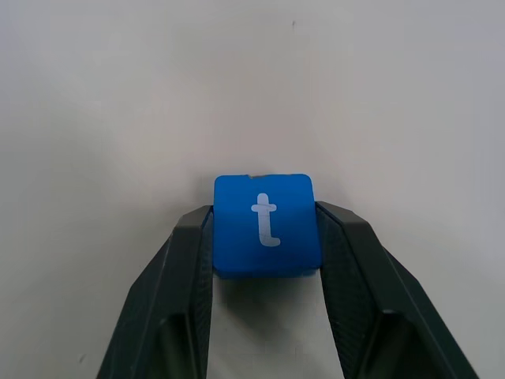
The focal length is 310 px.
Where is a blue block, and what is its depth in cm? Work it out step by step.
Location: (265, 224)
Edge pixels: (266, 176), (267, 276)
Size in pixels = sqrt((267 - 266)^2 + (276 - 176)^2) = 100 px
Actual size: about 3.1 cm
Depth = focal length * actual size / size in pixels = 310 * 3.1 / 100 = 9.6 cm
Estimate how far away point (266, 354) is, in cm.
9.2
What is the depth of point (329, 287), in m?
0.082
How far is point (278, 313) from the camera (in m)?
0.098
